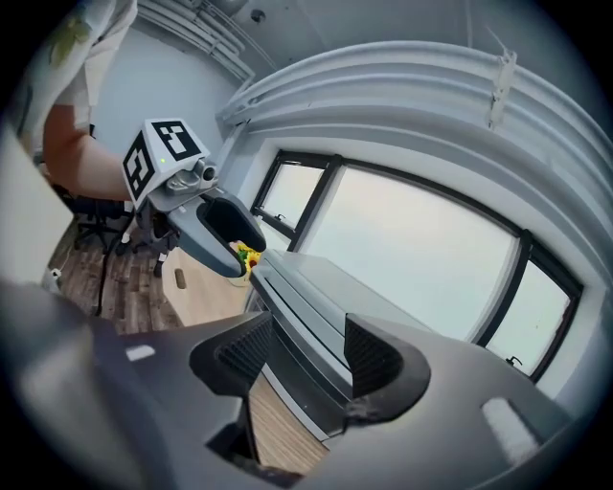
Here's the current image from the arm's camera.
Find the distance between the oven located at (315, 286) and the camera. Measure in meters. Around 0.238 meters.
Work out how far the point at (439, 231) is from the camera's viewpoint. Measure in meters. Around 0.822 meters.
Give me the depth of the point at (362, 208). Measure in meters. Around 1.158 meters.
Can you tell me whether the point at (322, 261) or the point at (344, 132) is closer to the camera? The point at (322, 261).
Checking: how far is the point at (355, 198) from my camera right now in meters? Around 1.202 meters.
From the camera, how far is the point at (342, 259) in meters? Around 1.204 meters.
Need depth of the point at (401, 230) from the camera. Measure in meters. Around 0.973 meters.
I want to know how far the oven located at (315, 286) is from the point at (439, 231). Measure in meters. Around 1.100 meters.
